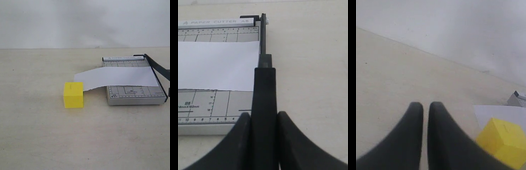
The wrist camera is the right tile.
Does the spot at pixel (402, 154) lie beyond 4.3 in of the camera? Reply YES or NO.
NO
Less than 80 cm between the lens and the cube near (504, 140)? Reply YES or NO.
YES
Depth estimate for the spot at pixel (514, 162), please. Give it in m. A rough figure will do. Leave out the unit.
0.43
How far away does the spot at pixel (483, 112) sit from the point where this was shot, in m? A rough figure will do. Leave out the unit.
0.58
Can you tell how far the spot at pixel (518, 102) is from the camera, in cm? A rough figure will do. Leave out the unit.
62
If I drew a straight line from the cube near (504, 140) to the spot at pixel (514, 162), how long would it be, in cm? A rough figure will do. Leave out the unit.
5
